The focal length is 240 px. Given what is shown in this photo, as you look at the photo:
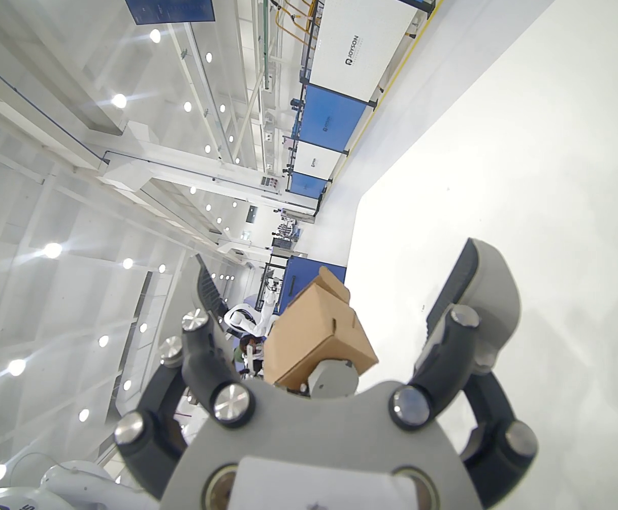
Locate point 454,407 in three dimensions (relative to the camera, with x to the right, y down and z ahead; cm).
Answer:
(18.2, 18.8, 30.0)

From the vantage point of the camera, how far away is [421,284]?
424 millimetres

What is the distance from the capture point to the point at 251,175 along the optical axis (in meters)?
4.757

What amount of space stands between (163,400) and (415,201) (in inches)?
21.37

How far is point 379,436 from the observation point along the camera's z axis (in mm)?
54

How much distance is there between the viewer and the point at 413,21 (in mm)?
2472

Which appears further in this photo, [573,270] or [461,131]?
[461,131]

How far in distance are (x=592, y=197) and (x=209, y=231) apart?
23.880ft

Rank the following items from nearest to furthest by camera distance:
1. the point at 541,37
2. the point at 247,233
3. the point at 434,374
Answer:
1. the point at 434,374
2. the point at 541,37
3. the point at 247,233

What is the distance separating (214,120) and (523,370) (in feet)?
22.181

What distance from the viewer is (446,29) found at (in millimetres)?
1958

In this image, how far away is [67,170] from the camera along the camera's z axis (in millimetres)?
3468

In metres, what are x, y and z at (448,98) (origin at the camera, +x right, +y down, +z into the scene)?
(1.053, -1.167, 1.680)

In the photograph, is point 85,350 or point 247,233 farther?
point 247,233

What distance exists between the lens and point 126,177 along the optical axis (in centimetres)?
384.0

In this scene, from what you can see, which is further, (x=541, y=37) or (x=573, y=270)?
(x=541, y=37)

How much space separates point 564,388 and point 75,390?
21.210 ft

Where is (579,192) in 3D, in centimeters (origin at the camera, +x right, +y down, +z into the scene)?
(25.5, -5.8, 20.5)

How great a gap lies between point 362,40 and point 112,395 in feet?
25.878

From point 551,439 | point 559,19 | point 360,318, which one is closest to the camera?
point 551,439

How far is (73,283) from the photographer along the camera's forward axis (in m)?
3.968

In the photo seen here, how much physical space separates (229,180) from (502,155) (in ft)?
15.796

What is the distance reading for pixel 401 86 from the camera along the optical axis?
9.246 feet
